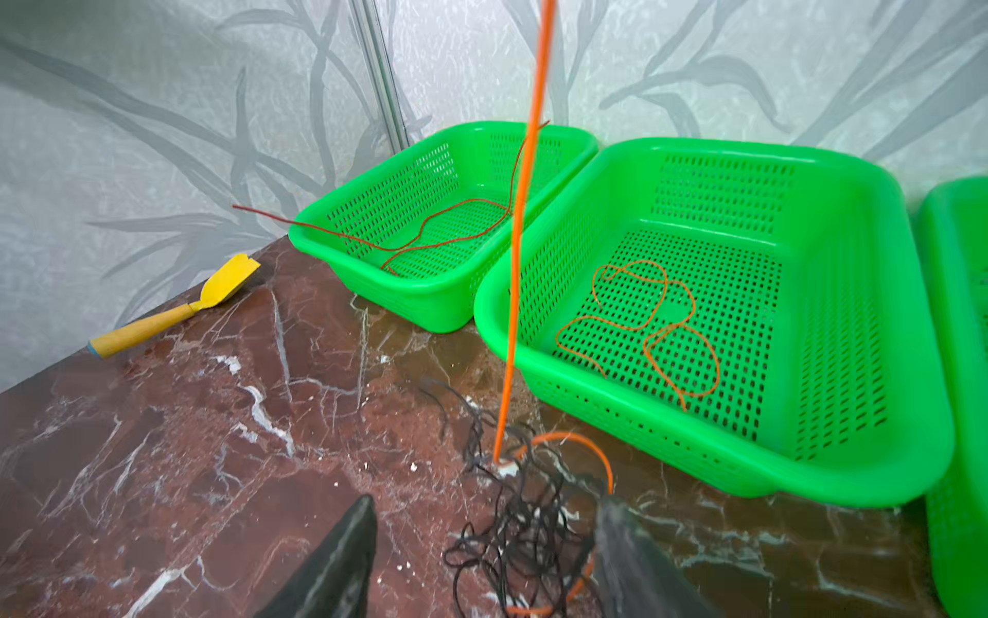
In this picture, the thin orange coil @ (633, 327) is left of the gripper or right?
Right.
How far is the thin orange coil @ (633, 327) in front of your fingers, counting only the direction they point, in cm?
About 24.1 centimetres.
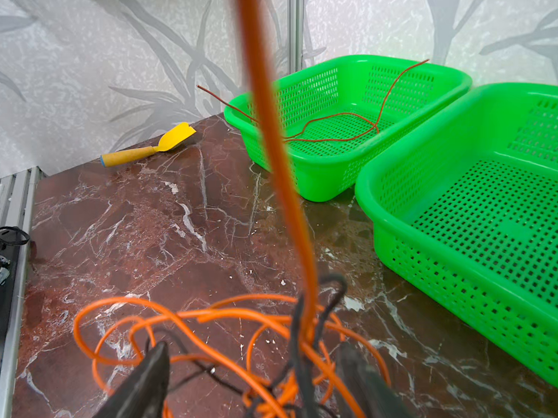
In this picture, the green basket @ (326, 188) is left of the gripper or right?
Right.
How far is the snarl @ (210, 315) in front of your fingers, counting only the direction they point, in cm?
About 13.7 centimetres.
